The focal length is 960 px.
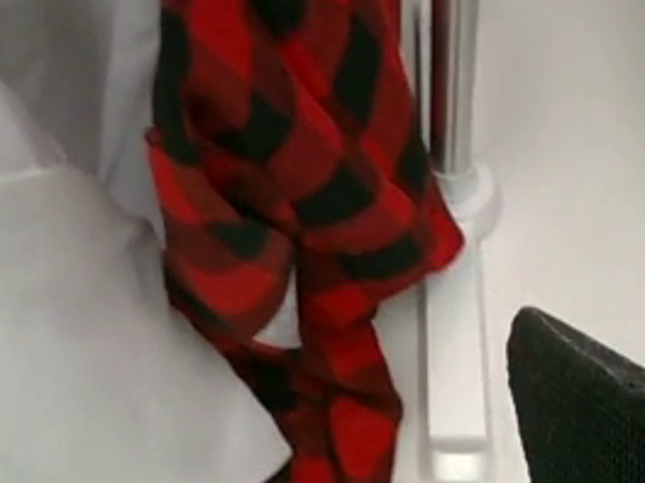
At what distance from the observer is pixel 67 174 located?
1.008 feet

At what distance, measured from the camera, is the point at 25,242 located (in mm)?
295

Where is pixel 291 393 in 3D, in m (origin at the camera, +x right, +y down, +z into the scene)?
(-0.017, 0.082, 0.522)

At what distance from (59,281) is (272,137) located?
0.286ft

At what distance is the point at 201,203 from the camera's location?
30.5 cm

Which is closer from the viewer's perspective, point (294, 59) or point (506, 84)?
point (294, 59)

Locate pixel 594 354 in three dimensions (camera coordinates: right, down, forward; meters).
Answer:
(0.034, 0.014, 0.124)

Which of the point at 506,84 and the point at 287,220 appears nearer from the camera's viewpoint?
the point at 287,220

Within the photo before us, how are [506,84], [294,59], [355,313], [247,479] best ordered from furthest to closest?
[506,84]
[355,313]
[247,479]
[294,59]

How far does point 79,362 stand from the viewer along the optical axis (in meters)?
0.336

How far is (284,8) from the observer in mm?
339

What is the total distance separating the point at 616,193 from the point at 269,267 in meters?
0.323

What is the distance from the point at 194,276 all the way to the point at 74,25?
19.1 centimetres

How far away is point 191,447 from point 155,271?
0.078 meters

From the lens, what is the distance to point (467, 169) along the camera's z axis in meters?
0.573

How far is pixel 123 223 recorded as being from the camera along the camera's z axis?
0.368 meters

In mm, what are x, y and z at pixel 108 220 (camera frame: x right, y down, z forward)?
(-79, -8, 348)

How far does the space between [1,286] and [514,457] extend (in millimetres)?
310

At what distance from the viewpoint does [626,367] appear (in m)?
0.122

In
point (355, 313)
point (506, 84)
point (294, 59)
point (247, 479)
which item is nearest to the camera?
point (294, 59)

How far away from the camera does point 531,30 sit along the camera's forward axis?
70.5cm

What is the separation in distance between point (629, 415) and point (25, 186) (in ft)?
0.723
